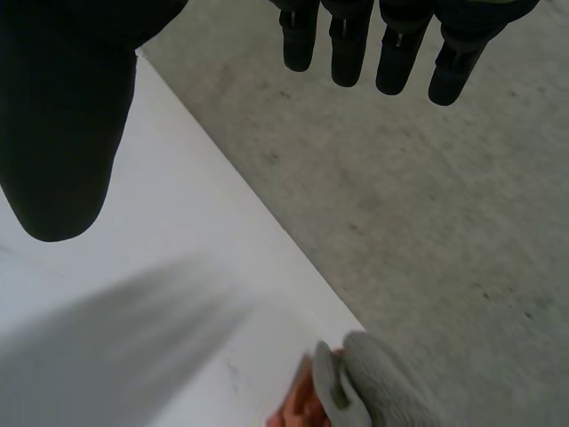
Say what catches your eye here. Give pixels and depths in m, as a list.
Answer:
- grey cloth (383, 387): 0.248 m
- grey floor (427, 205): 0.614 m

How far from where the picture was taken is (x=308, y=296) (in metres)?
0.553

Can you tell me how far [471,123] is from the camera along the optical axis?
1.902 ft

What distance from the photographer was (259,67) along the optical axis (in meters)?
0.666

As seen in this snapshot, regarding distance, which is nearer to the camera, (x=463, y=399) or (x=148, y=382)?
(x=148, y=382)

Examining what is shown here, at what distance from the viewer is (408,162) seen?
0.614 m

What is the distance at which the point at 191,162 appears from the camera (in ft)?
1.785

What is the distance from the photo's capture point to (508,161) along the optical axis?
0.571 metres

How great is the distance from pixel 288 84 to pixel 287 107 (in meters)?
0.042

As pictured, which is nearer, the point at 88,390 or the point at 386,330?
the point at 88,390

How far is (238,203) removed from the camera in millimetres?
587

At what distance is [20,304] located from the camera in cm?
20.4

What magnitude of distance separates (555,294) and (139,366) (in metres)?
0.648

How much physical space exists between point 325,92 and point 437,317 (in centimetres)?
45.5

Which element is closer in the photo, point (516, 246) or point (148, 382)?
point (148, 382)

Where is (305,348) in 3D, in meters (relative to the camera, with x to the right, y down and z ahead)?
(0.030, 0.170, 0.431)

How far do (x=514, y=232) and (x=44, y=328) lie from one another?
65.1 cm

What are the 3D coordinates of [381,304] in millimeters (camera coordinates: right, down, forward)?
(188, 176, 656)
